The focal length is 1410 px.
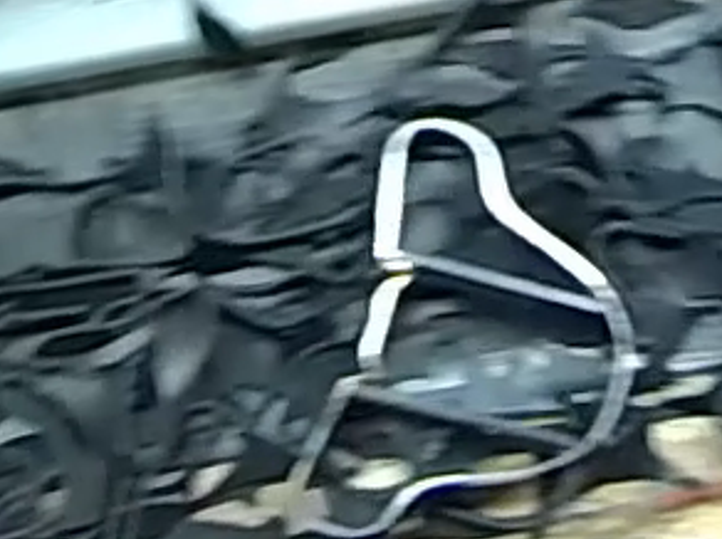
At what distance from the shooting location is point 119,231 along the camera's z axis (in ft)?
1.718

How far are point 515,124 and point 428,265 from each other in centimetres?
6.3

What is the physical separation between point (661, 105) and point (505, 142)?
6.3 centimetres

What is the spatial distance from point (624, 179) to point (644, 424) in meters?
0.086

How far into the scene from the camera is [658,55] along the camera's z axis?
1.642ft

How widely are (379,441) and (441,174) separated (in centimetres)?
9.9

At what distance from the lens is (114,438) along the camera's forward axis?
48.3 cm

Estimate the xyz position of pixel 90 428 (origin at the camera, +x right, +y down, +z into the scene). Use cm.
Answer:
(-9.2, 5.4, 48.5)

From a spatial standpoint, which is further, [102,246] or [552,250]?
[102,246]

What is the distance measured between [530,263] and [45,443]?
0.178 meters

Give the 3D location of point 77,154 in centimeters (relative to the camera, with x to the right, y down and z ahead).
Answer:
(-10.3, -4.2, 52.2)

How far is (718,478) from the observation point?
0.487 metres

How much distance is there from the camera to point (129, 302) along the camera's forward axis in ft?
1.652

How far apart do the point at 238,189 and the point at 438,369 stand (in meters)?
0.098

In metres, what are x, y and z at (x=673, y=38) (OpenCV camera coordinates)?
(0.112, -0.083, 0.497)

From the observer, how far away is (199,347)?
475 mm

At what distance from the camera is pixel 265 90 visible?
1.686 ft

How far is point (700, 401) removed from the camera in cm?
48.5

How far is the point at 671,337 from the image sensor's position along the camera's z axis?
19.25 inches
